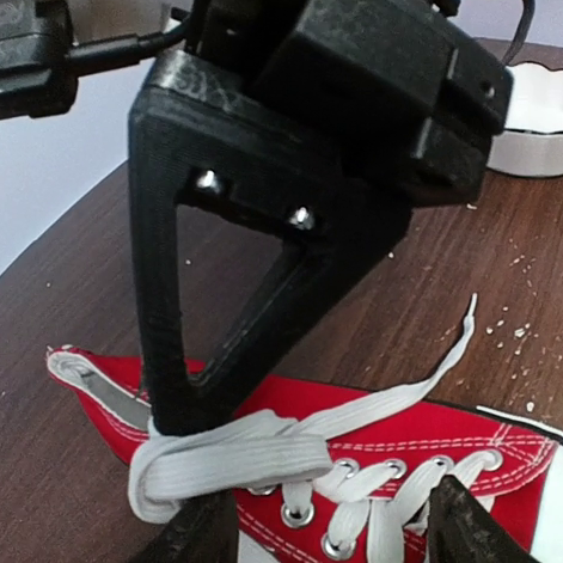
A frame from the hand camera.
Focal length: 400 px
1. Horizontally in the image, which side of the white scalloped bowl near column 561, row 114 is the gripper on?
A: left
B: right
A: left
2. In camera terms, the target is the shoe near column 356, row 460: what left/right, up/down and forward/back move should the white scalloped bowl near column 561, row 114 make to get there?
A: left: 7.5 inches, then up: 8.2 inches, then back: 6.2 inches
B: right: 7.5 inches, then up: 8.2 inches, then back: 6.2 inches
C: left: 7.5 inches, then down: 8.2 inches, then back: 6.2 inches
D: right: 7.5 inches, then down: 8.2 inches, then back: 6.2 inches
C: left: 7.5 inches, then down: 8.2 inches, then back: 6.2 inches
